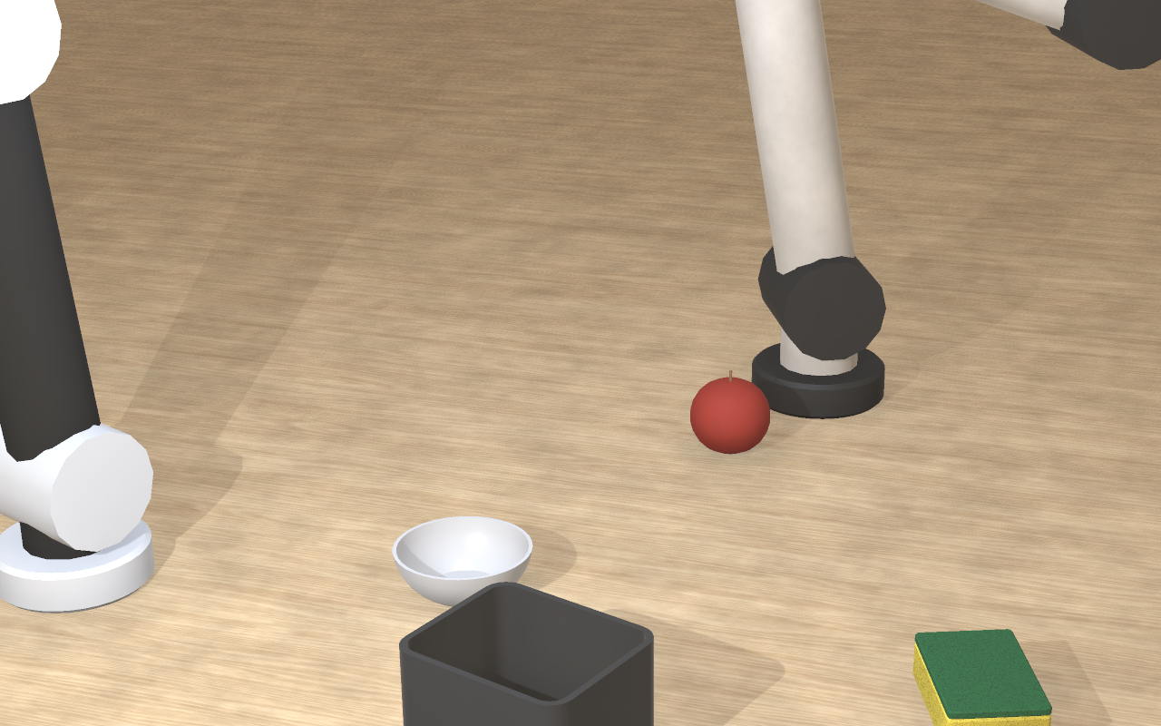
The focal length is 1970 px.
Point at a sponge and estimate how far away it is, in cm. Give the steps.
Position in the image: (978, 680)
Edge pixels: (914, 677), (1036, 677)
Apparent size = 1036 - 914 = 122 px
Actual size ≈ 8.7 cm
Distance from the camera = focal length × actual size / apparent size = 1970 × 8.7 / 122 = 140.5 cm
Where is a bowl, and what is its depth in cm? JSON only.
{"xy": [461, 556], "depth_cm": 158.3}
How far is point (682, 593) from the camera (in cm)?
154.4
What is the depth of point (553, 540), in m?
1.634
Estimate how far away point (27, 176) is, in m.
1.419
